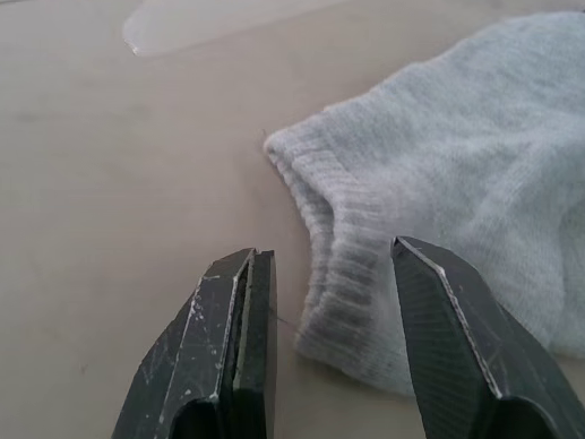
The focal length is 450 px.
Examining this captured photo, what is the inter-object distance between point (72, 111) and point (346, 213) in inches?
3.42

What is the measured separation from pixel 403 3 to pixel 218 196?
5.90 inches

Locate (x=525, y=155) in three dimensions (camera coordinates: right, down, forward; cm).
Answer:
(6.8, -1.9, 13.1)

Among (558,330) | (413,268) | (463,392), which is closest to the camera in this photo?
(463,392)

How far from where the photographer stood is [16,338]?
9.2cm

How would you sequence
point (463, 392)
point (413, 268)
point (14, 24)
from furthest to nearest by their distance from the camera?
point (14, 24)
point (413, 268)
point (463, 392)

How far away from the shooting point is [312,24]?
0.187m

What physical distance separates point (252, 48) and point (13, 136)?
0.088 m

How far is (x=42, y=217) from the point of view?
10.9cm

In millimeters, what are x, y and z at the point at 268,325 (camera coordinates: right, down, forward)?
(-4, 17, 69)

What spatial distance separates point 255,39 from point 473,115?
85 millimetres

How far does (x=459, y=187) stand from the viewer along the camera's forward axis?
124 mm

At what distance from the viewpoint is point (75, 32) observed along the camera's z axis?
153 millimetres

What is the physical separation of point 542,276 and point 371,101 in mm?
73

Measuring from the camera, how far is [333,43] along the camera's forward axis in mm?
181

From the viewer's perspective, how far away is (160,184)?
0.401 ft

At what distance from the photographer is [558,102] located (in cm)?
15.5

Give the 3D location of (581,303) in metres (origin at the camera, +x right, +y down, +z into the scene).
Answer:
(0.076, 0.022, 0.116)

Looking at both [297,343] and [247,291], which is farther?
[297,343]

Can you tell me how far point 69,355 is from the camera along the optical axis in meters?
0.092

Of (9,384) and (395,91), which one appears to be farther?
(395,91)

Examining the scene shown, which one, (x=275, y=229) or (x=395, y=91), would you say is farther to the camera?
(x=395, y=91)

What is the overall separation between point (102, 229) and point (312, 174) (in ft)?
0.182
